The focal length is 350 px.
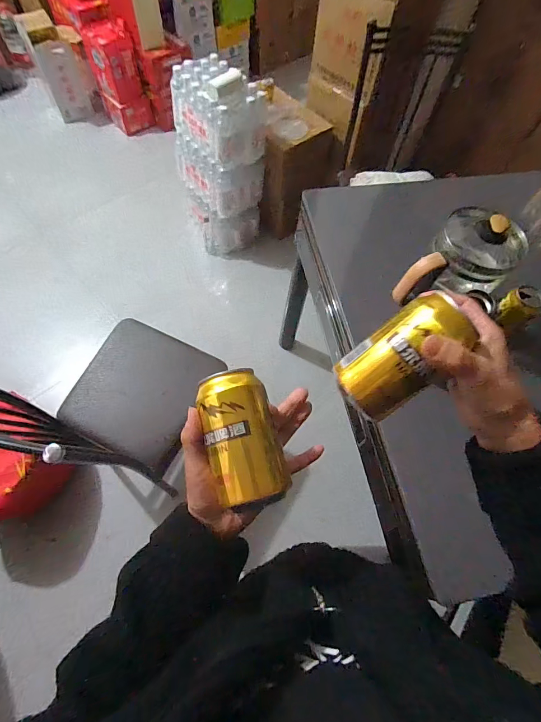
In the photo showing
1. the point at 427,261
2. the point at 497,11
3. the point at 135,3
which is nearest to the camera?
the point at 427,261

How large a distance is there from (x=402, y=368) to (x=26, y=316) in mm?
1971

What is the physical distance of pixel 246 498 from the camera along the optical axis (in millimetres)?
295

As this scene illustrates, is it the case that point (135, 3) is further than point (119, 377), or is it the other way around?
point (135, 3)

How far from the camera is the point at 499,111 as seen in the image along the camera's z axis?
170.2 cm

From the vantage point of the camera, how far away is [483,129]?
5.912 feet

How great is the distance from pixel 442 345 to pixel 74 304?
2020 millimetres

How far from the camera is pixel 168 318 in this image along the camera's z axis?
2070 mm

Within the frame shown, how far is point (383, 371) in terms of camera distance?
0.290 metres

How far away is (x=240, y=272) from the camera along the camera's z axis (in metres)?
1.979

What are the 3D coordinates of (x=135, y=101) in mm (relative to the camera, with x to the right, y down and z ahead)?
(-842, -1622, 2212)

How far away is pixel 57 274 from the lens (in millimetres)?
1881

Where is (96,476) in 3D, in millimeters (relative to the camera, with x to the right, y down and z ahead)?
(-635, 422, 1293)

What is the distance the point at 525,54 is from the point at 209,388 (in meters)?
2.103

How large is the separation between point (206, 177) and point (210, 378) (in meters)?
1.530

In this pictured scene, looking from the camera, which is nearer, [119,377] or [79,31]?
[119,377]

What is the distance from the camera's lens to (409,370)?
0.926 feet

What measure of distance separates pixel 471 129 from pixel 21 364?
2533mm

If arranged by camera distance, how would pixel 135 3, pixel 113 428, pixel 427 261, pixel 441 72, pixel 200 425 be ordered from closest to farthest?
pixel 200 425
pixel 427 261
pixel 113 428
pixel 441 72
pixel 135 3

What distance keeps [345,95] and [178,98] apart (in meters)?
0.698

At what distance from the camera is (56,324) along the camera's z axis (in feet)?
5.957

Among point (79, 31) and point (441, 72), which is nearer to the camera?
point (441, 72)

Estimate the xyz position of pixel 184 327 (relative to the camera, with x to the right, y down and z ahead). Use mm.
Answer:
(-508, -197, 2093)
